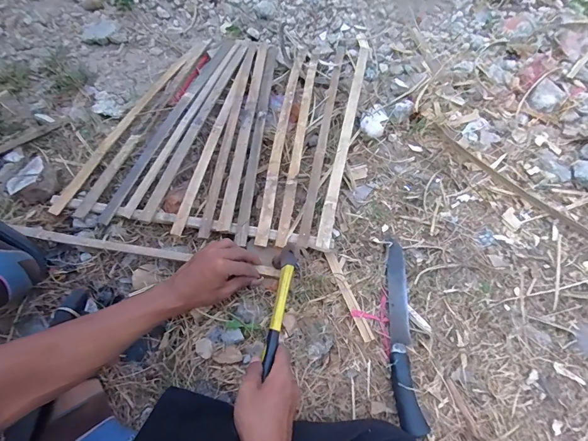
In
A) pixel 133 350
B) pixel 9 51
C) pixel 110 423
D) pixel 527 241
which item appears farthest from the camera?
pixel 9 51

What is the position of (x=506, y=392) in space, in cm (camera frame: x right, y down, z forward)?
(30.1, 24.3, 51.3)

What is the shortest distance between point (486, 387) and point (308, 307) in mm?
276

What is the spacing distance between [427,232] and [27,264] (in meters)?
0.652

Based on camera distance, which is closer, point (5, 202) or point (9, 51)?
point (5, 202)

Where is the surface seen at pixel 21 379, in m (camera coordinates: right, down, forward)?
(-0.273, 0.159, 0.362)

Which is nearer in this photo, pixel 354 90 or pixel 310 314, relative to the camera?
pixel 310 314

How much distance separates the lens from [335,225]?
0.640m

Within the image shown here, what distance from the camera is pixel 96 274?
0.594 m

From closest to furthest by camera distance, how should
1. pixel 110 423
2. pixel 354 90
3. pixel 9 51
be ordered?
pixel 110 423 < pixel 354 90 < pixel 9 51

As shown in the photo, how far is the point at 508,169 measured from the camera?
0.696 metres

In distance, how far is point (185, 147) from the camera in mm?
698

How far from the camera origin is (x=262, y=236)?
59.5cm

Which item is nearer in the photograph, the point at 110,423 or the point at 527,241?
the point at 110,423

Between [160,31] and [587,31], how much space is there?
39.26 inches

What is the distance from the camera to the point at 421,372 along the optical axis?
52.1 cm

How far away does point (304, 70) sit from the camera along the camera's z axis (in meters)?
0.802

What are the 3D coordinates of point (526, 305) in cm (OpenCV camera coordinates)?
(37.0, 13.5, 57.6)

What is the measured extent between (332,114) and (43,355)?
61.0 centimetres

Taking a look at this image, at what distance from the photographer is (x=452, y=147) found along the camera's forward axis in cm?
73.1

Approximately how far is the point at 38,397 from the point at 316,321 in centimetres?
35.0

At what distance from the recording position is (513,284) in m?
0.595

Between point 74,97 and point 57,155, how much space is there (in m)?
0.153
